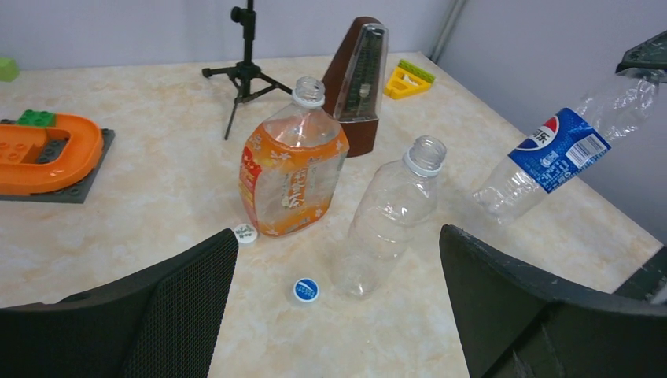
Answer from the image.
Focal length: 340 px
(1) Check whether the blue cap lies right of the TCP. (yes/no)
Solution: no
(2) How far ahead of the fingertips, in the direction they point, is the blue cap? Round it. Tell me briefly.
Solution: 8 centimeters.
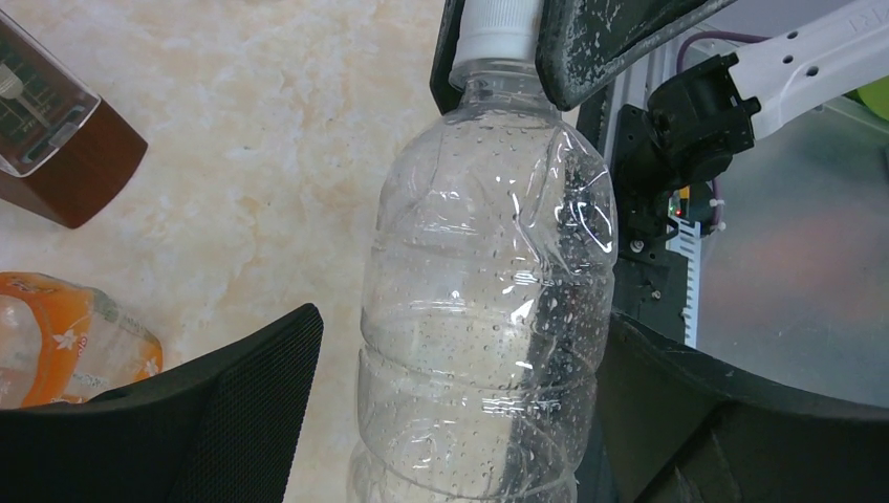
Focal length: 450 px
(3) Check whether the white cap lies right of the TCP. (yes/no)
Solution: yes
(4) How far ahead of the fingertips, in the direction they point, is the white cap? Round it. Tell me briefly.
Solution: 2 centimeters.
